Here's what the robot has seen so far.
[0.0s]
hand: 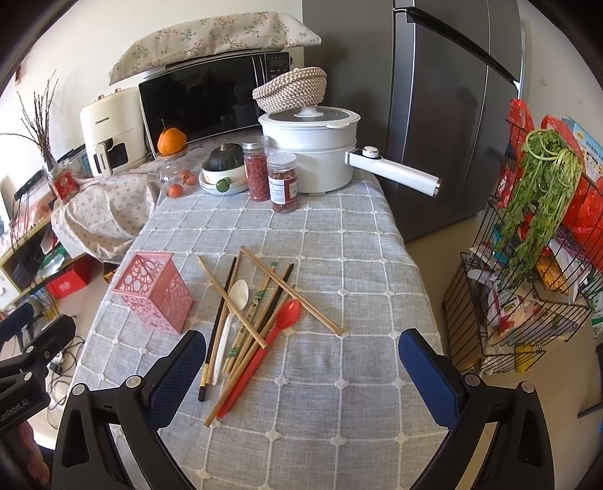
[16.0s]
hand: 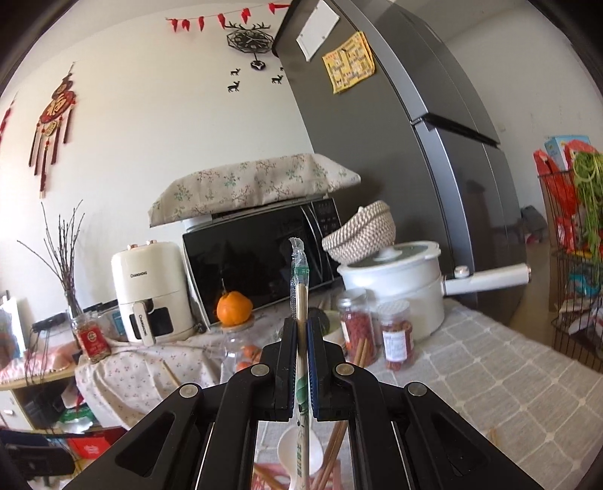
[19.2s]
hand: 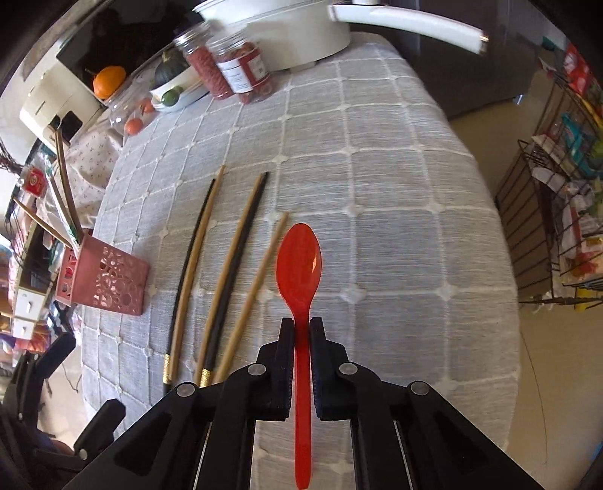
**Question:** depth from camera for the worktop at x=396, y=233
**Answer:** 171 mm

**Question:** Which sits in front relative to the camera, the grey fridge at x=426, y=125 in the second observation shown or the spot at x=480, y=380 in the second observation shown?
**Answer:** The spot at x=480, y=380 in the second observation shown

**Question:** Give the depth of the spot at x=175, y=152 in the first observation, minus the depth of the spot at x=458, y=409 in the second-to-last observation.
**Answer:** 268 mm

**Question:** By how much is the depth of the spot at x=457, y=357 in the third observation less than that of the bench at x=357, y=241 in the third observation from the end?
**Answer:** 286 mm

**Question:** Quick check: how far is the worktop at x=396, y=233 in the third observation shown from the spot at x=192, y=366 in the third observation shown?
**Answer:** 216 mm

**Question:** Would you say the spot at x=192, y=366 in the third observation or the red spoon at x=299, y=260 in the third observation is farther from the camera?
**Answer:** The spot at x=192, y=366 in the third observation

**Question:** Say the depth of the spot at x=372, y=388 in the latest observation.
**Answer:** 67 mm

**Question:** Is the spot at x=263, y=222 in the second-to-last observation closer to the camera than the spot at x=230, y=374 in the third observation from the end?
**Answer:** Nope

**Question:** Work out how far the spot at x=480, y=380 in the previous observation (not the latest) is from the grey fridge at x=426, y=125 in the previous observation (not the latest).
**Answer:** 602 mm

